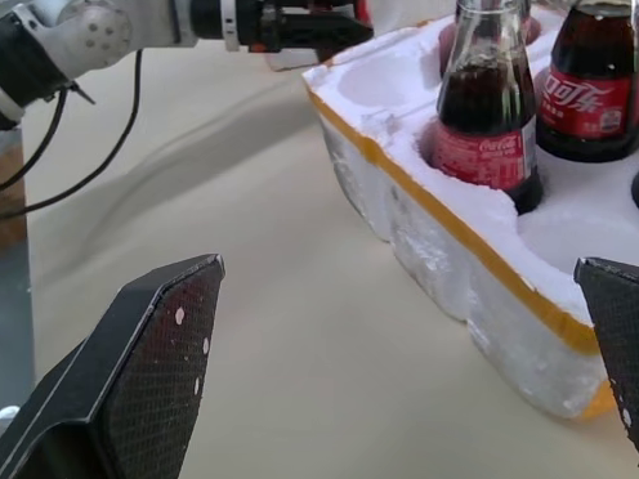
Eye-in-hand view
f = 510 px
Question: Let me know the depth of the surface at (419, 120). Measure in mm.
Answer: It's about 280 mm away.

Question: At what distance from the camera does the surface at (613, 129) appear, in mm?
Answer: Estimated at 264 mm.

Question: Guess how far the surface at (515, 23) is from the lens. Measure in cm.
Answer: Roughly 21.4 cm from the viewpoint.

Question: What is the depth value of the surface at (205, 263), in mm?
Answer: About 95 mm from the camera.

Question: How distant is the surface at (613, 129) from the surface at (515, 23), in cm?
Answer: The distance is about 9.4 cm.

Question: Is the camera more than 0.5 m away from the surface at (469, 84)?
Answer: no

